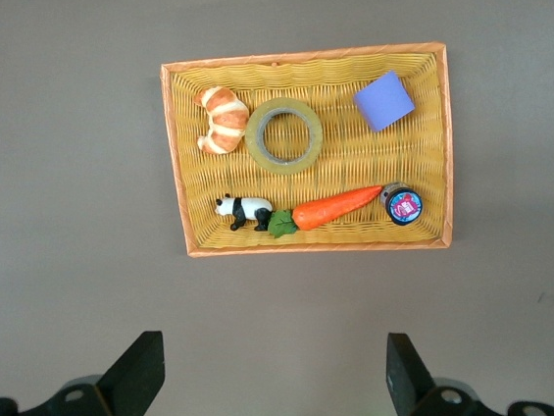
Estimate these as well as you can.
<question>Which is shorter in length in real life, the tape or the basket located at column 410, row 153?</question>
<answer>tape</answer>
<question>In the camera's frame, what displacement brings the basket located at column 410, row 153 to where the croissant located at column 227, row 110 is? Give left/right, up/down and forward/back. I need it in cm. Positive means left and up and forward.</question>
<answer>27.3, 5.7, -3.2</answer>
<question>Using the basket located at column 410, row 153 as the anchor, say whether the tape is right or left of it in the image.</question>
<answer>left</answer>
